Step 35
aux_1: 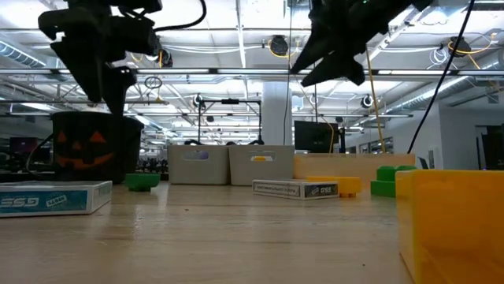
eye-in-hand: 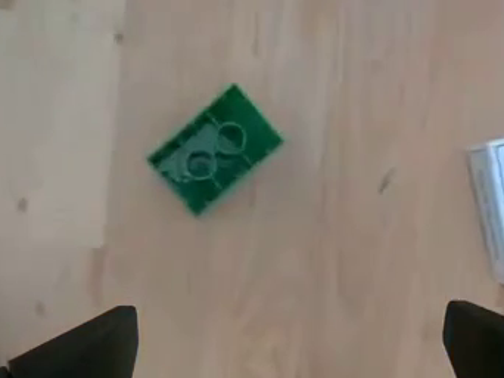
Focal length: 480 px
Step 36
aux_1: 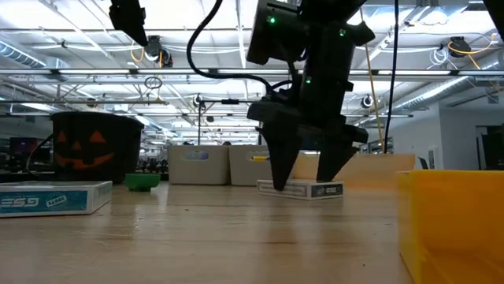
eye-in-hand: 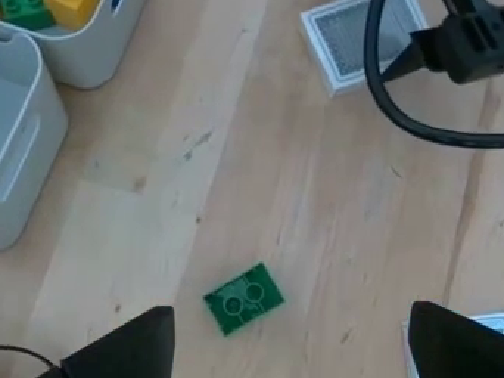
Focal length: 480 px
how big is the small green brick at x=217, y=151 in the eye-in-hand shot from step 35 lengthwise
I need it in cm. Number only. 4.7
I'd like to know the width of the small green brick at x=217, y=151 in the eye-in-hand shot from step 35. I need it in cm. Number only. 3.1
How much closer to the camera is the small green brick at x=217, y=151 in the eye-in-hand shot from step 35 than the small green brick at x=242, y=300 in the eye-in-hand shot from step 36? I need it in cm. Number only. 13.1
